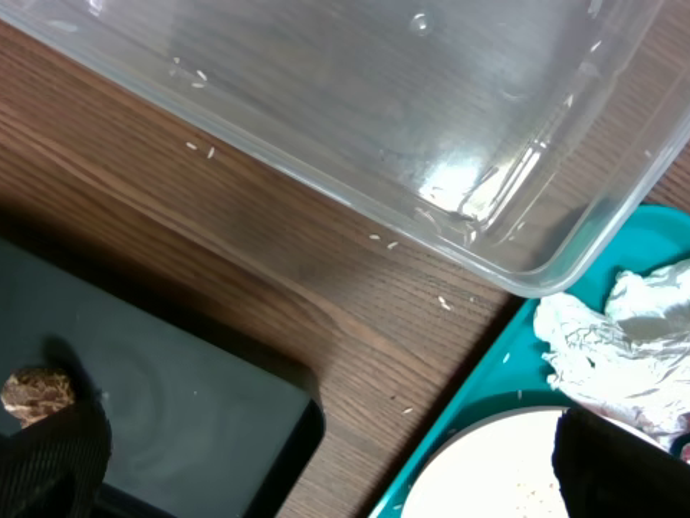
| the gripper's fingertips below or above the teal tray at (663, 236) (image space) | below |
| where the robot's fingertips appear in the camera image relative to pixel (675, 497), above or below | above |
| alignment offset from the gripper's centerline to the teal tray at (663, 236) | right: 0.189 meters, then down: 0.032 meters |
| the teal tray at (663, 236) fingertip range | 0.258 meters |
